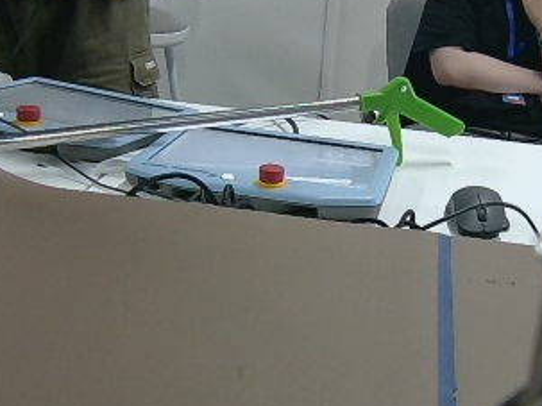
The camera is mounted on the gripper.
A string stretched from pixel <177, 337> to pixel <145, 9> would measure 1374 mm.
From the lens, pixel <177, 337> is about 479 mm away.
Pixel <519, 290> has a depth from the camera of 559 mm.
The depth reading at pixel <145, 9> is 1755 mm.
